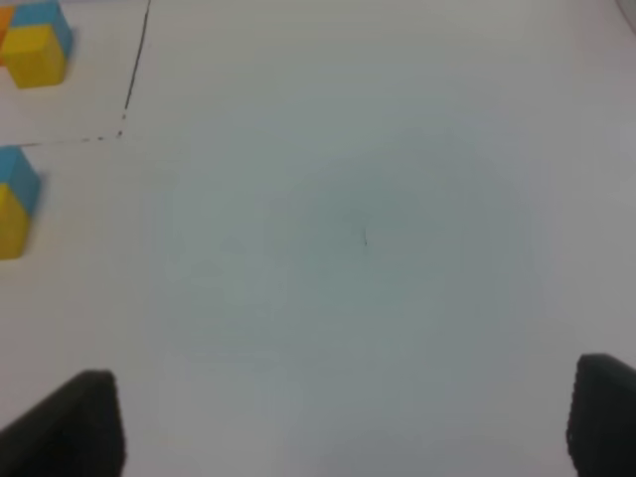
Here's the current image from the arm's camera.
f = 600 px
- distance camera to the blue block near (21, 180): 17.9 in
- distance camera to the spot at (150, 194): 18.5 in
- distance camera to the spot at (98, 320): 15.8 in
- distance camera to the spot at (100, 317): 15.8 in
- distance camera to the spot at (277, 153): 19.4 in
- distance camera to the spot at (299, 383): 14.4 in
